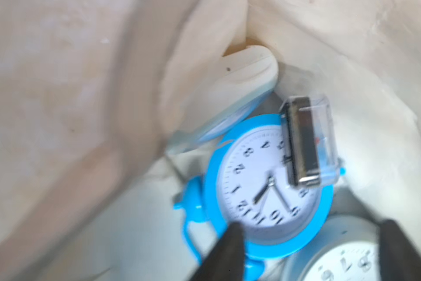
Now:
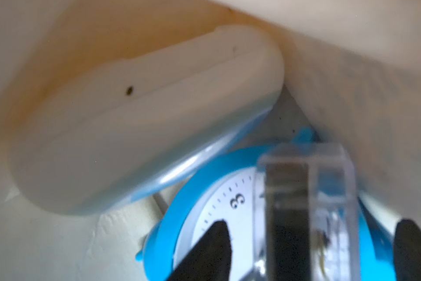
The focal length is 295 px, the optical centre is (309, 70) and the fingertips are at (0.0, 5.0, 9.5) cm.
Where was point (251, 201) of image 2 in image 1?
[257, 150]
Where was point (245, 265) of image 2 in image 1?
[257, 187]
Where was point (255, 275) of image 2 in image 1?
[268, 187]
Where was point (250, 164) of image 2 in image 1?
[256, 127]
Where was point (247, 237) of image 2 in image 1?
[258, 171]
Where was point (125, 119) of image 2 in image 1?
[225, 83]
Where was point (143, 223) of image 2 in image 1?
[173, 186]
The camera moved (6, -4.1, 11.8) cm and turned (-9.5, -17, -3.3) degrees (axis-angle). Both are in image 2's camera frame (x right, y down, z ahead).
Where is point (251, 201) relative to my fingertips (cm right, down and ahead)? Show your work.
Same point in image 1: (257, 150)
Lens distortion: small
With the camera's turn undone = (257, 150) rotated by (9.5, 17, 3.3) degrees = (343, 98)
Disparity in y = 98 − 201 = -103 px
Pixels from centre = 98 − 70 = 28 px
Depth = (focal length × move down − pixels from centre × move ahead) / disparity = (295 × (-4.1) − 28 × 11.8) / (-103) = (-1209.5 − 330.4) / (-103) = -1539.9 / (-103) = 15.0 cm
Right of the camera ≈ -3.0 cm
Down from the camera ≈ 6.2 cm
From the fingertips = (right, down, depth) − fingertips = (-3.0, 6.2, 15.0) − (0.0, 5.0, 9.5) = (-3.0, 1.2, 5.5) cm
Between the fingers? no
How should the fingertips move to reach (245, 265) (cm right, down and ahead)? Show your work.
Same point in image 1: (257, 187)
Lens distortion: small
With the camera's turn undone = (257, 187) rotated by (9.5, 17, 3.3) degrees = (341, 132)
Disparity in y = 132 − 265 = -133 px
Pixels from centre = 132 − 70 = 62 px
Depth = (focal length × move down − pixels from centre × move ahead) / disparity = (295 × (-4.1) − 62 × 11.8) / (-133) = (-1209.5 − 731.6) / (-133) = -1941.1 / (-133) = 14.6 cm
Right of the camera ≈ -3.2 cm
Down from the camera ≈ 9.0 cm
From the fingertips = (right, down, depth) − fingertips = (-3.2, 9.0, 14.6) − (0.0, 5.0, 9.5) = (-3.2, 4.0, 5.1) cm
Between the fingers? no
